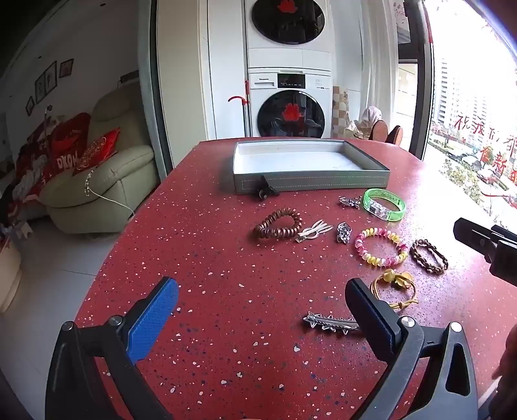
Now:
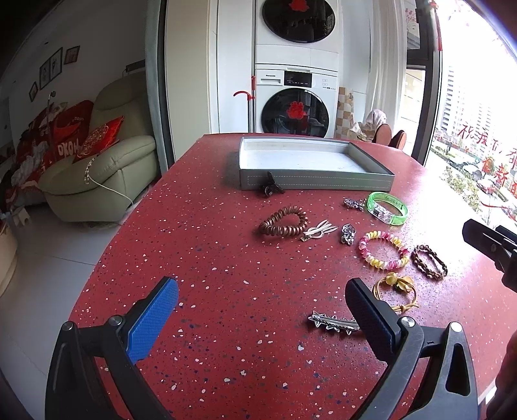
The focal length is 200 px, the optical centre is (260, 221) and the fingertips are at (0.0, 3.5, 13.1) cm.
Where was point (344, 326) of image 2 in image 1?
[341, 326]
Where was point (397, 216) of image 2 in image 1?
[394, 211]
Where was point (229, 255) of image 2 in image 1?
[225, 259]
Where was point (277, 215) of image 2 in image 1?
[271, 217]
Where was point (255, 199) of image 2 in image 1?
[250, 203]
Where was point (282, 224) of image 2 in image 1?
[276, 226]
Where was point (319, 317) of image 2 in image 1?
[314, 317]
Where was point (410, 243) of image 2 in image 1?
[408, 238]
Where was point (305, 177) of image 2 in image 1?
[299, 178]
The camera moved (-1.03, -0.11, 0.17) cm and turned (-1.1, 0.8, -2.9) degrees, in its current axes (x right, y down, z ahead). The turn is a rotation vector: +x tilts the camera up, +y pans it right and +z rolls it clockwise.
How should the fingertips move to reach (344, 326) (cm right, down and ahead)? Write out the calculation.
Same point in image 1: (341, 326)
Lens distortion: too large to triangulate
Depth: about 13.8 cm
Right of the camera: about 7.0 cm
Down from the camera: about 8.7 cm
Offset = (right, down, depth) - fingertips = (7.0, 8.7, 13.8) - (0.0, 3.5, 13.1) = (7.0, 5.2, 0.7) cm
Between the fingers? no
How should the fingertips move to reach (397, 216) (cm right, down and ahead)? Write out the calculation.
Same point in image 1: (394, 211)
Lens distortion: too large to triangulate
Depth: about 24.6 cm
Right of the camera: about 20.3 cm
Down from the camera: about -0.7 cm
Offset = (right, down, depth) - fingertips = (20.3, -0.7, 24.6) - (0.0, 3.5, 13.1) = (20.3, -4.2, 11.5) cm
Between the fingers? no
